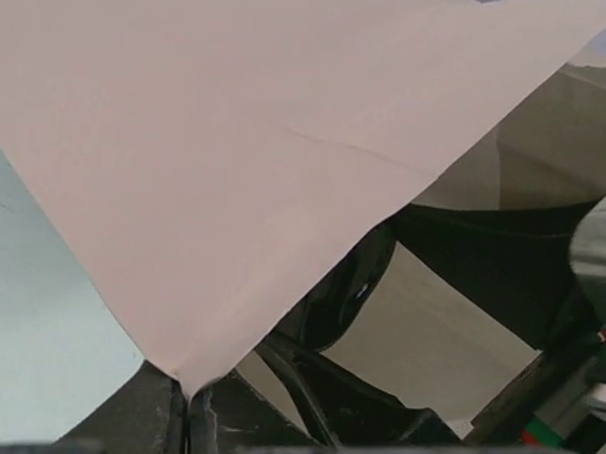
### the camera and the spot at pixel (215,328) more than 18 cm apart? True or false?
false

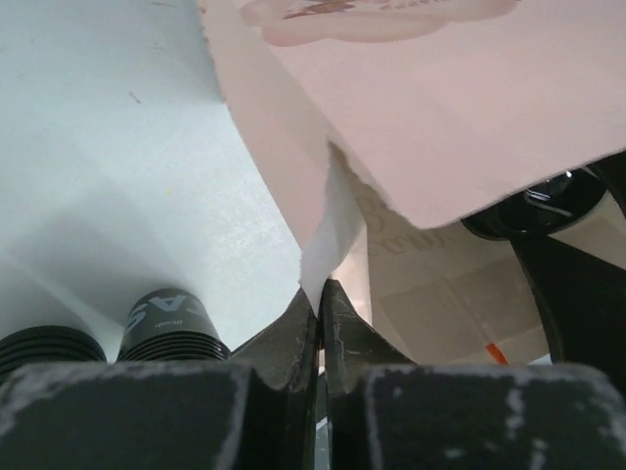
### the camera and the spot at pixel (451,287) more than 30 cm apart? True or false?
false

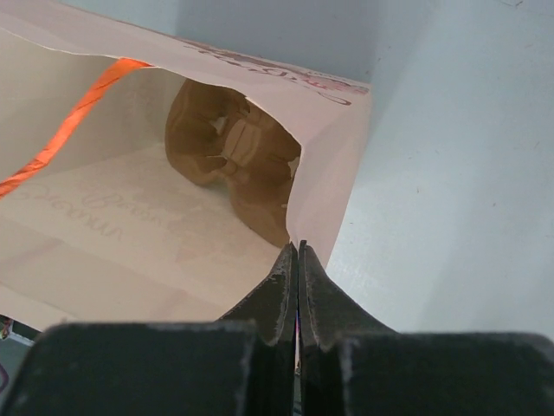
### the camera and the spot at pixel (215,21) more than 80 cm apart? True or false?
false

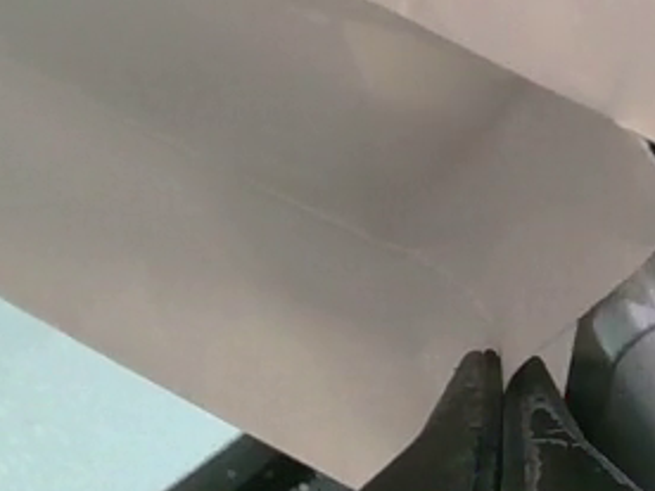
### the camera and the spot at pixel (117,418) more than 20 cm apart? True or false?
true

